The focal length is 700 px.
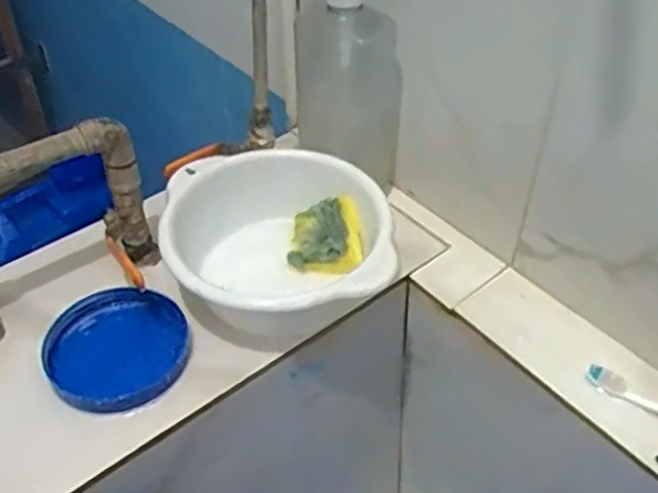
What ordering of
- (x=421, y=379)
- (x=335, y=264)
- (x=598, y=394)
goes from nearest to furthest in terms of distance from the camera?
(x=598, y=394) → (x=335, y=264) → (x=421, y=379)

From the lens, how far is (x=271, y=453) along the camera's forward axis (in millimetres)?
676

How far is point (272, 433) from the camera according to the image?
2.170 ft

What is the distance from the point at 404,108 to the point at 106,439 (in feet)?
1.354

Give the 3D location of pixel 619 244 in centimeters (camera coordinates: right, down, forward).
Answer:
(23.8, -0.1, 57.4)

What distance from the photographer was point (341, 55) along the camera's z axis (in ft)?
2.155

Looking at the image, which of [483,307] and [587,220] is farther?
[483,307]

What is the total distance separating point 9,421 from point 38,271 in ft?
0.542

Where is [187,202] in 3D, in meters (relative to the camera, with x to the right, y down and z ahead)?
(-0.134, -0.042, 0.664)

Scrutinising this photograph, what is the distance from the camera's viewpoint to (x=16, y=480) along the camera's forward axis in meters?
0.538

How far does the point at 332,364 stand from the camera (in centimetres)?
66.2

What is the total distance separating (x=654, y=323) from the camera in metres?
0.588

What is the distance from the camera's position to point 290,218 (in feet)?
2.348

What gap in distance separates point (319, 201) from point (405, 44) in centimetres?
17.3

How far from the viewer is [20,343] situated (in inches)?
24.88

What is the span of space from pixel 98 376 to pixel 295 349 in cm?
17.0

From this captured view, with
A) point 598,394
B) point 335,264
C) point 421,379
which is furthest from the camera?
point 421,379

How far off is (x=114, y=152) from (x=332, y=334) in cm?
25.4

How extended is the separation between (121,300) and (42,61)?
128.9 cm

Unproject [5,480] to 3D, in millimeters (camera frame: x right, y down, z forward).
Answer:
(-249, 180, 538)

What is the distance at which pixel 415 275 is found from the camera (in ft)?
2.245

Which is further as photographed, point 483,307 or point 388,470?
point 388,470

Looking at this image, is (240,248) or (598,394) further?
(240,248)
